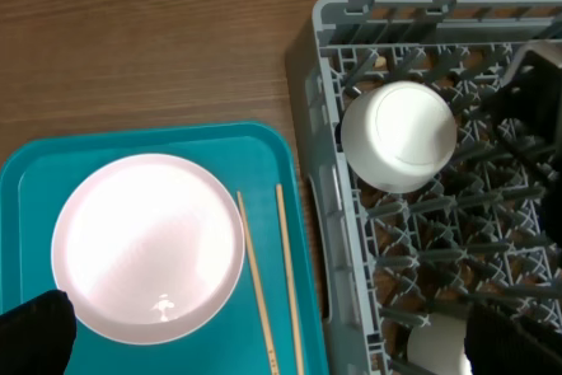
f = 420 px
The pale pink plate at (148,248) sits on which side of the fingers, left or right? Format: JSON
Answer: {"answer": "left"}
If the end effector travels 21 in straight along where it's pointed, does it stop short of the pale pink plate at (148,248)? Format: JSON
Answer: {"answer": false}
